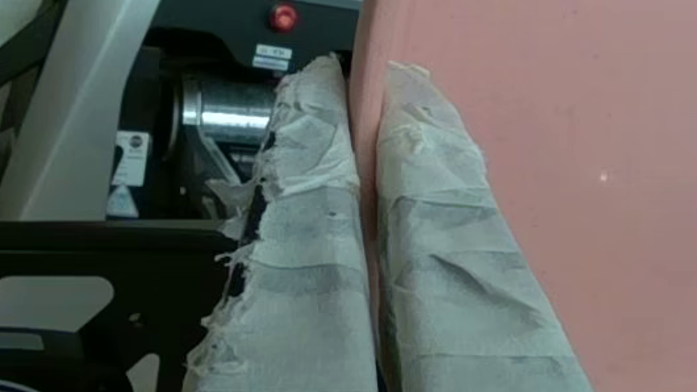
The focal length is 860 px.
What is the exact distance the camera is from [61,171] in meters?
0.84

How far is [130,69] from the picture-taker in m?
0.85

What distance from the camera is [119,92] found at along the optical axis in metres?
0.85

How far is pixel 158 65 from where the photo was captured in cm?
88.4

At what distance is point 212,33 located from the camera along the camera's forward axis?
2.842 feet

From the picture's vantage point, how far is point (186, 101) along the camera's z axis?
3.030 ft
